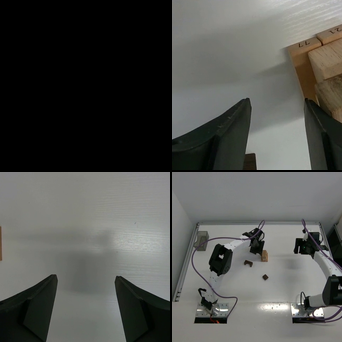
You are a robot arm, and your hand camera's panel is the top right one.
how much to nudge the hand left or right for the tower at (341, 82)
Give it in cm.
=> Right 3.9 cm.
